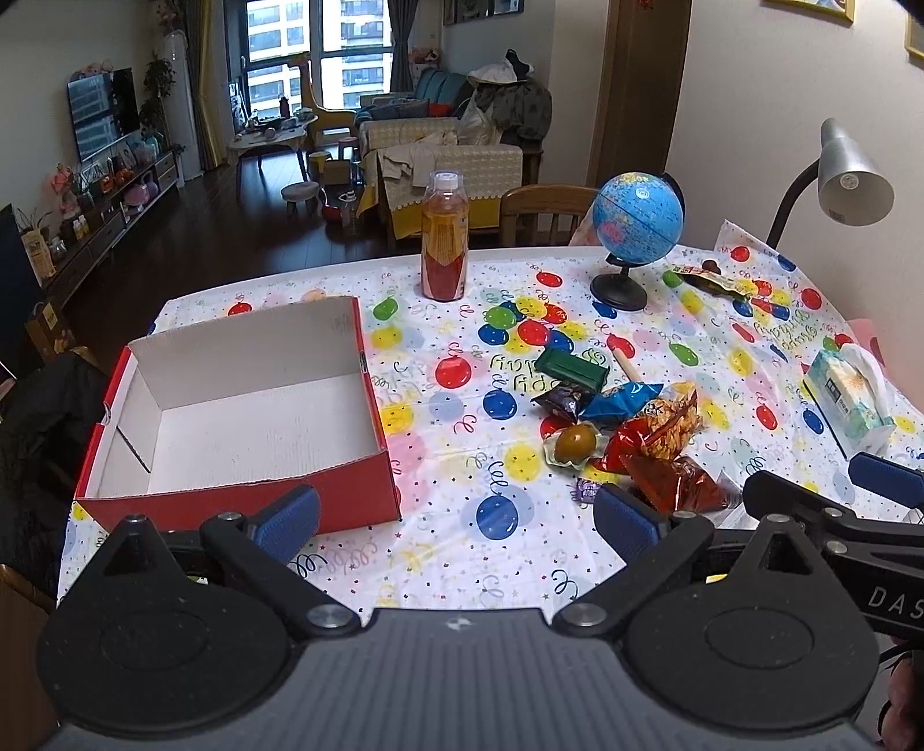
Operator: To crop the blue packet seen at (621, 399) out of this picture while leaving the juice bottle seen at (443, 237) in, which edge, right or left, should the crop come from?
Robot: right
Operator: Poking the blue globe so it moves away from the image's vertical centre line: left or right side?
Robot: left
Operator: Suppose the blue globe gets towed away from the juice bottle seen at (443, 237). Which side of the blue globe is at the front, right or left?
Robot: right
